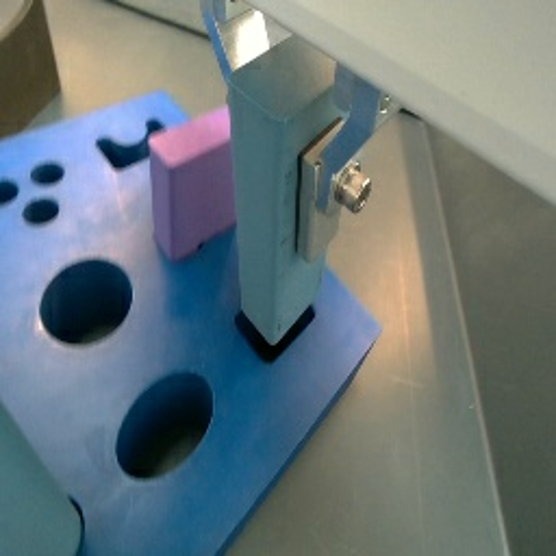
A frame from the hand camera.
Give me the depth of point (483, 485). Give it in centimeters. Estimated at 22.0cm.
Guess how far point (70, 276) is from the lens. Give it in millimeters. Somewhere near 186mm.
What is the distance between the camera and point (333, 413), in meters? 0.224m.
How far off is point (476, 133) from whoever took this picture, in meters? The depth is 0.060m.
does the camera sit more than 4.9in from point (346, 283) Yep
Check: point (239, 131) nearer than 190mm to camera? Yep
